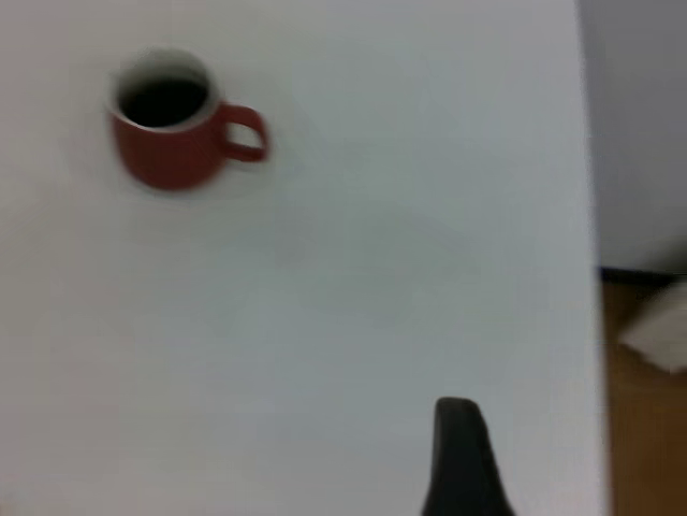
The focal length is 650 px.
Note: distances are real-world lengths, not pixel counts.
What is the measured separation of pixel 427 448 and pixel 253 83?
0.356m

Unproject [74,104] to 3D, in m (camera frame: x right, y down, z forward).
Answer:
(-0.226, -0.137, 0.567)

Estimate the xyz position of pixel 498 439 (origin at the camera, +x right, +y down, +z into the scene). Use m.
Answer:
(0.125, 0.137, 0.511)

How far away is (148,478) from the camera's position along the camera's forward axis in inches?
18.09

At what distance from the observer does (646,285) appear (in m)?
1.674

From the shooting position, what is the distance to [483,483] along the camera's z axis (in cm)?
9.5

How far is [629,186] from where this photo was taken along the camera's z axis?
1.210m

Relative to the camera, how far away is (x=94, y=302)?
501 millimetres

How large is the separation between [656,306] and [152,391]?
53.55 inches

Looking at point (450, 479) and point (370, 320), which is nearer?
point (450, 479)

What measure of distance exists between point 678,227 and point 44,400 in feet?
4.230

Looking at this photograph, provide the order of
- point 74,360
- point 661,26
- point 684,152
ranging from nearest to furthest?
1. point 74,360
2. point 661,26
3. point 684,152

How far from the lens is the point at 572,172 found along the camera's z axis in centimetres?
62.0

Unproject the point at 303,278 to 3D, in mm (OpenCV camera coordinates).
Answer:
(-28, 13, 536)

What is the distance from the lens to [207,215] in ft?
1.786

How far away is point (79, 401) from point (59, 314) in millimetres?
69

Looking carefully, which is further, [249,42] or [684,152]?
[684,152]

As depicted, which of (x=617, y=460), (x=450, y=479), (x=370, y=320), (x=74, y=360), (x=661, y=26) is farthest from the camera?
(x=617, y=460)

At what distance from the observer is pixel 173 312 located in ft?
1.667

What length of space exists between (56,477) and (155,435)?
6.9 cm

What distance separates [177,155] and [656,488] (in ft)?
4.741

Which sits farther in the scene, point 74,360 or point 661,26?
point 661,26

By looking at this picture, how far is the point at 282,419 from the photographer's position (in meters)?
0.490
